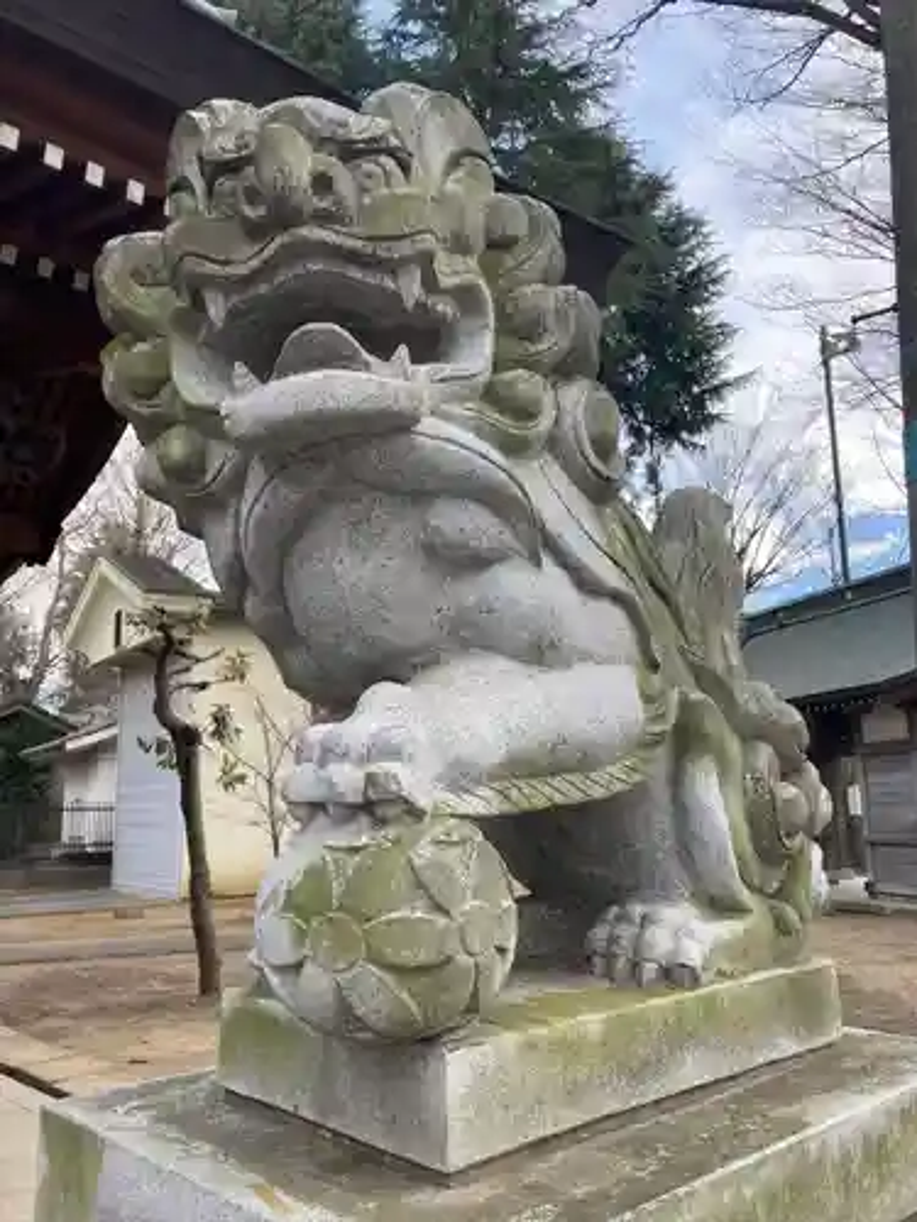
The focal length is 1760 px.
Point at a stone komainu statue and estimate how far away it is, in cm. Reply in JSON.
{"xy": [451, 570], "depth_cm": 205.6}
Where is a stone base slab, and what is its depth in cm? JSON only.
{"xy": [526, 1061], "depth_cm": 184.6}
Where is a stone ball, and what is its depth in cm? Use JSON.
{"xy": [387, 929], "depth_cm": 171.7}
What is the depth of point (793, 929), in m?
2.282
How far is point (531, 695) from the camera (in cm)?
201.4
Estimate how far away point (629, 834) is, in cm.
219.0
